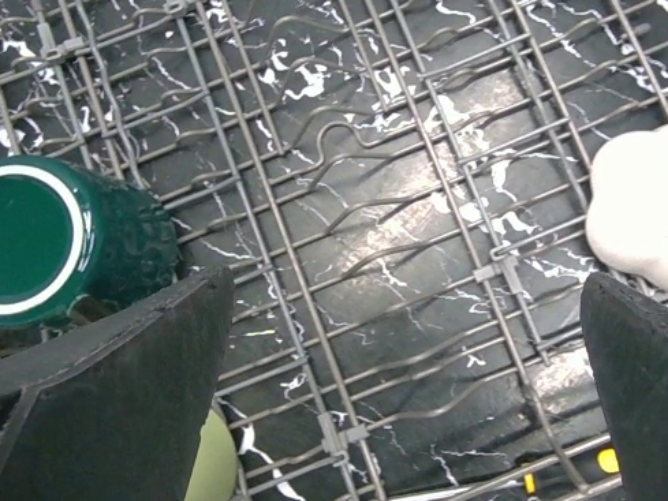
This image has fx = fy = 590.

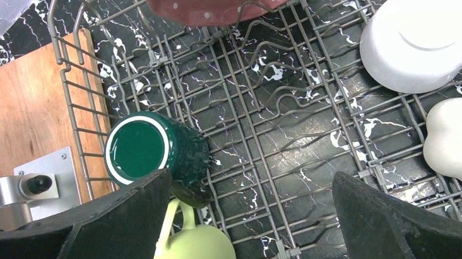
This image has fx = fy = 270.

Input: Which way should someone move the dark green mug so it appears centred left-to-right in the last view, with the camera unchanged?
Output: right
